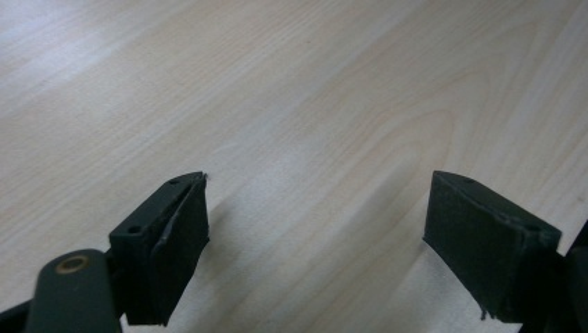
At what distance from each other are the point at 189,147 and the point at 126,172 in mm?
25

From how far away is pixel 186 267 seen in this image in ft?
0.251

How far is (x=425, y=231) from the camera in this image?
106 mm

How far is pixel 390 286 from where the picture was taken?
4.00 inches

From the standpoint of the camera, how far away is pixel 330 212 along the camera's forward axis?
0.110 meters

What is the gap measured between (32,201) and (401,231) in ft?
0.445

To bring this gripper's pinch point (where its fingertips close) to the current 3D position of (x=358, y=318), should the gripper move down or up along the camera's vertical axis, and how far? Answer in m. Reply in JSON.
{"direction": "down", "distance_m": 0.042}

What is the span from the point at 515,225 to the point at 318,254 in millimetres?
61

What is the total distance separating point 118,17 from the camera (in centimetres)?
14.5

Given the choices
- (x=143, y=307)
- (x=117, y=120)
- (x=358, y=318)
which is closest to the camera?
(x=143, y=307)

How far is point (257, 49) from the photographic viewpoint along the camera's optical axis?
0.453ft

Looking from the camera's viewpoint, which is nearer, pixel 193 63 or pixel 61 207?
pixel 61 207

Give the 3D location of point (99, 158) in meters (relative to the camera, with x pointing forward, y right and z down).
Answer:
(0.117, -0.076, -0.003)

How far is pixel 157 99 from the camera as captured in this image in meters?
0.128

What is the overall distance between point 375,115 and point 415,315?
76 millimetres

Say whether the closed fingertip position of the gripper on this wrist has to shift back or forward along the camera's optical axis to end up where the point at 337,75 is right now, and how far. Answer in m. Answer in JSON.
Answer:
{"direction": "forward", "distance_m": 0.020}

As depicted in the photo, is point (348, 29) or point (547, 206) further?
point (348, 29)

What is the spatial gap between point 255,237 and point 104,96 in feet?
0.295

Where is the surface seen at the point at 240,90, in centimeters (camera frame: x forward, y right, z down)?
(13.0, -2.3, -3.3)

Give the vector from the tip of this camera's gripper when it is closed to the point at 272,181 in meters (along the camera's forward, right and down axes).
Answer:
(0.001, -0.018, -0.002)

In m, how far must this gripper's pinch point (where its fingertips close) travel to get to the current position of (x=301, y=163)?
0.012

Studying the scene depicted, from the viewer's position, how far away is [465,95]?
132 mm

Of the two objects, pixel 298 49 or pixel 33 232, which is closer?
pixel 33 232

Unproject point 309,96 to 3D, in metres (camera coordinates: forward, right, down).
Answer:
(0.129, 0.007, -0.030)

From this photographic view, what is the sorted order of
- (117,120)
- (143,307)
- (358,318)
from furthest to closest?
(117,120) → (358,318) → (143,307)

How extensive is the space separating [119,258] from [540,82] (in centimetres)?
17.4

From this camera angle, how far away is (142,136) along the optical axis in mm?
121
